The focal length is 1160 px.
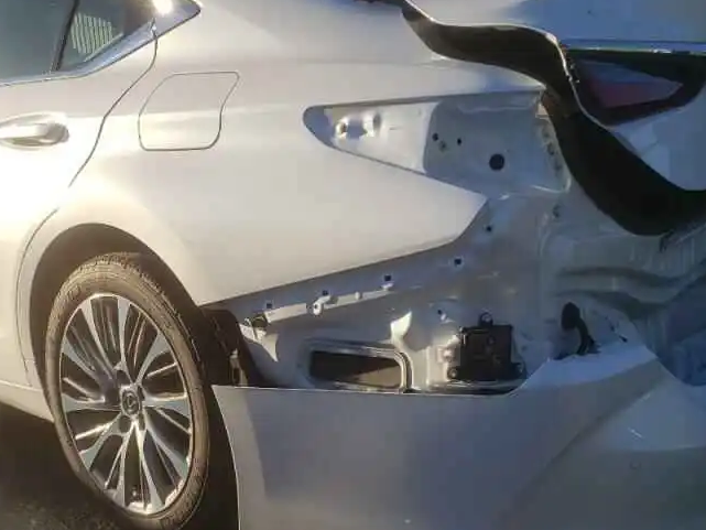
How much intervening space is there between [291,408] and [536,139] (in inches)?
29.6

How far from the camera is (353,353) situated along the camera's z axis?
7.91ft

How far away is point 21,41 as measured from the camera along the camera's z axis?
132 inches

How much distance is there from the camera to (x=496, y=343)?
222 centimetres

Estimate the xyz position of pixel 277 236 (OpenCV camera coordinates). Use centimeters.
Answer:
(-16, -6, 246)

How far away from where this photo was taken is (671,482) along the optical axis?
224 centimetres

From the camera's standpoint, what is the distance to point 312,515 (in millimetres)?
2491

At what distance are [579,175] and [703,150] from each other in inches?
13.7

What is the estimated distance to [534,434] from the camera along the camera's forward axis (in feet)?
7.07

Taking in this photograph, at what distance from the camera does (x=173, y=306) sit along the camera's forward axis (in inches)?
108

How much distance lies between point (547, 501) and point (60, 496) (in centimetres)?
188

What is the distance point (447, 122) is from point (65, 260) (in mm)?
1293

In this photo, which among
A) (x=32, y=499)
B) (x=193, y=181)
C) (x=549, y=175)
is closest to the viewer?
(x=549, y=175)

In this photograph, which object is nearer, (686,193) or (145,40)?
(686,193)

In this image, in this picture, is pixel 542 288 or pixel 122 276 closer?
pixel 542 288

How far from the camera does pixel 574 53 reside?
2251mm

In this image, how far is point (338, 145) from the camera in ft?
7.83

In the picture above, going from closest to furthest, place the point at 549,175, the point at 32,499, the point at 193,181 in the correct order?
the point at 549,175, the point at 193,181, the point at 32,499

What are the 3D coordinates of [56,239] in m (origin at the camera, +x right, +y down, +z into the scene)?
(-0.79, -0.07, 3.03)

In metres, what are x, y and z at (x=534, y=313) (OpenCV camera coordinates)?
(0.34, 0.09, 2.22)

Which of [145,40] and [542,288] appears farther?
[145,40]

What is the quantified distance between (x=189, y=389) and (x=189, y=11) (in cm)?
92

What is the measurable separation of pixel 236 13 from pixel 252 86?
0.26m
